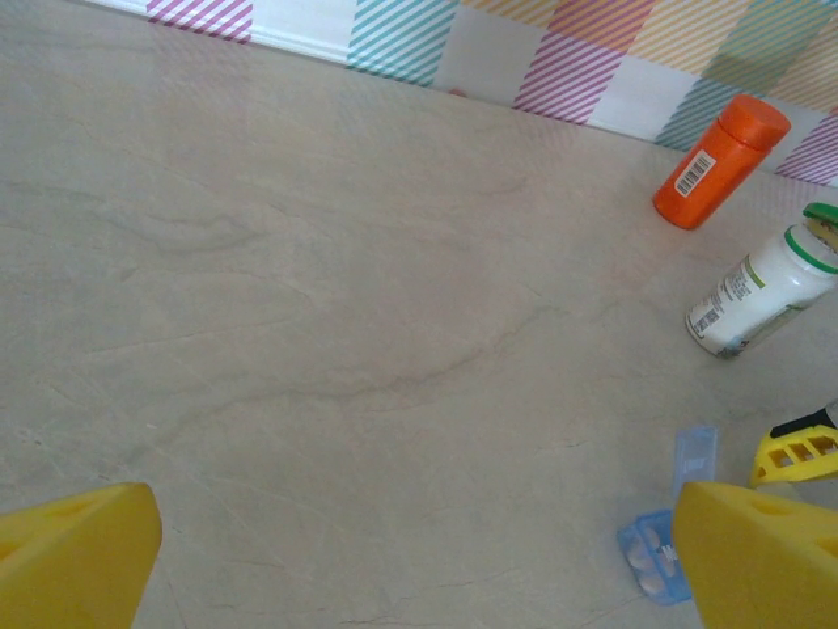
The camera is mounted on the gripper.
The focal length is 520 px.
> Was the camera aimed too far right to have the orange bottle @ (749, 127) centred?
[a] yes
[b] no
b
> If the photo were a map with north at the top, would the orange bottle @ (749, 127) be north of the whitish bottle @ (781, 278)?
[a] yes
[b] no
a
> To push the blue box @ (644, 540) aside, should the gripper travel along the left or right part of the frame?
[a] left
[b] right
b
